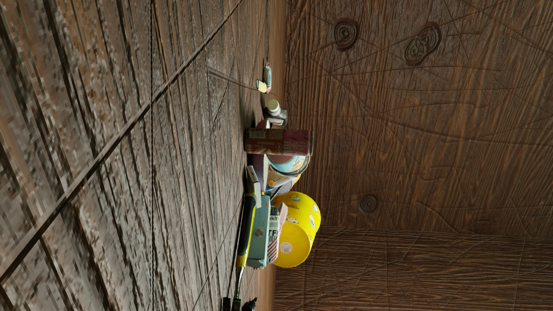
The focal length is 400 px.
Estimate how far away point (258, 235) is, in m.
0.99
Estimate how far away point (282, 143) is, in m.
0.84
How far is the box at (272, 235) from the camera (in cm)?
112.5
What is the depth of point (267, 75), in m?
1.21
